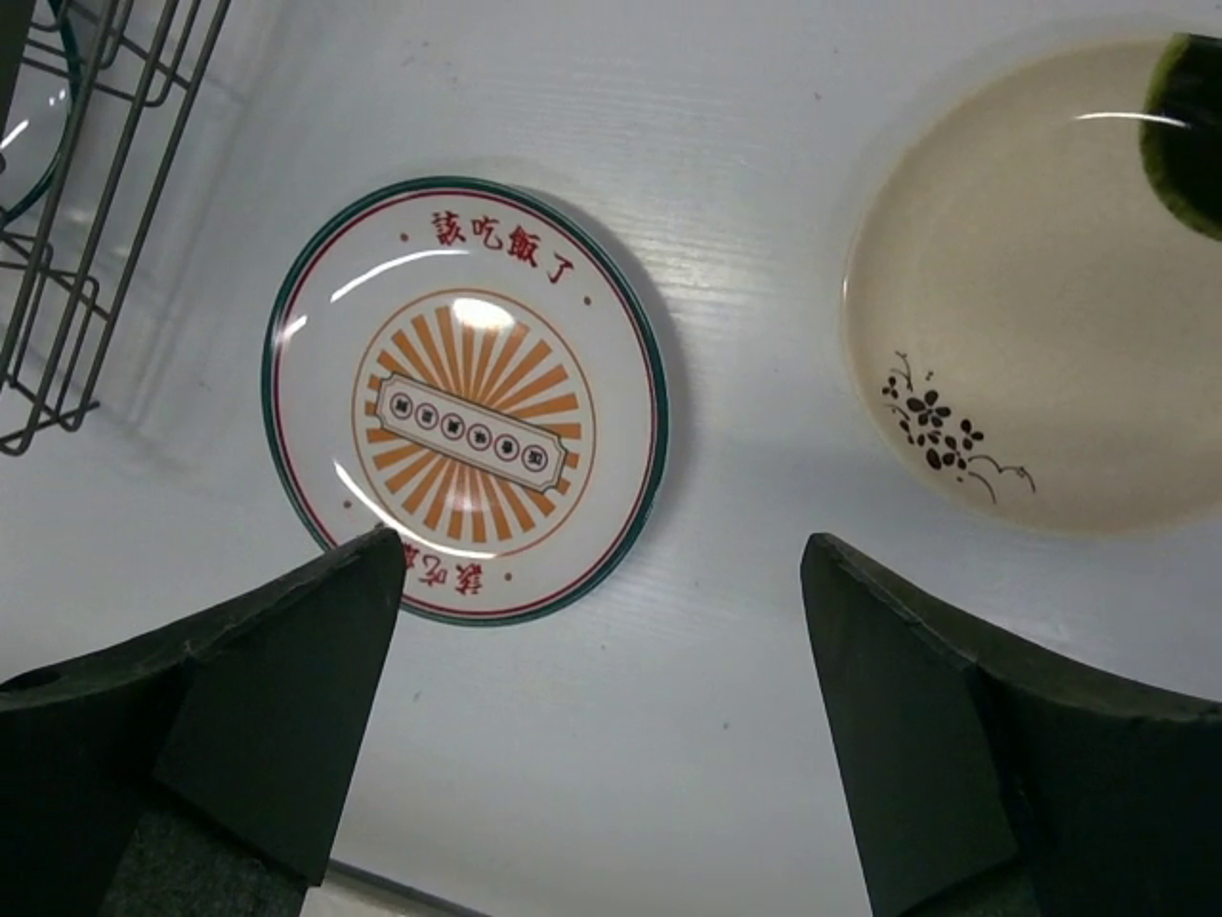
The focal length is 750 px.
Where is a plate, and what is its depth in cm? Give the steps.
Pixel: (464, 383)
Edges: (465, 180), (465, 623)
Apparent size = 623 − 180 = 443 px
True size ≈ 17.8 cm
Depth = focal length × true size / apparent size = 750 × 17.8 / 443 = 30.1 cm
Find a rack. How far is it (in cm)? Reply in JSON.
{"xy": [58, 277], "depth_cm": 33.4}
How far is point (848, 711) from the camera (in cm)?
11.8
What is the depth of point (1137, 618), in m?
0.255
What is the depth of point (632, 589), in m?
0.307
